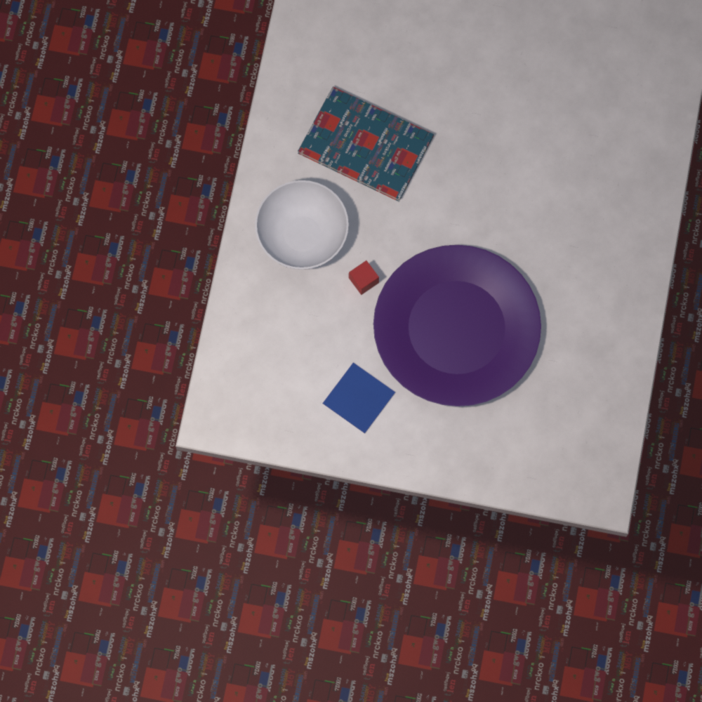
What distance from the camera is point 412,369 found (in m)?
3.717

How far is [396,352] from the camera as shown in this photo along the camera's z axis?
3.723 m

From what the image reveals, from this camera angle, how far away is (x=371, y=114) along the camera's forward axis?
382.8cm

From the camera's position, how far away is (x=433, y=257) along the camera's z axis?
3.761 meters

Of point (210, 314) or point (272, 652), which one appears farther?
point (272, 652)

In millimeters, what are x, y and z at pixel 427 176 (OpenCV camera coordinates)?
(125, -286, 3814)

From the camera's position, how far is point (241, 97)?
471.2cm

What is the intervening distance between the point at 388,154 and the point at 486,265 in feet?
0.815

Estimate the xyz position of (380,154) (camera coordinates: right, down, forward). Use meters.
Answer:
(0.049, -0.322, 3.810)

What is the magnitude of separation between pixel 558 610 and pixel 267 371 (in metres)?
1.003

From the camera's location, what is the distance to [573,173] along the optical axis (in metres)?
3.816

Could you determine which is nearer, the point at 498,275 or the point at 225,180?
the point at 498,275

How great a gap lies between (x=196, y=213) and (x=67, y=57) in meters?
0.429

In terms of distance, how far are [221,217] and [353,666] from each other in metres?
0.935

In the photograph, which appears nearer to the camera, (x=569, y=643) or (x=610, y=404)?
(x=610, y=404)

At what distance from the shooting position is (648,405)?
12.188 ft

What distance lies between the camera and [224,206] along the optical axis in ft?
15.261

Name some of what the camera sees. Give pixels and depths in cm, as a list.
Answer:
- tile (359, 397): 371.3 cm
- plate (457, 325): 374.4 cm
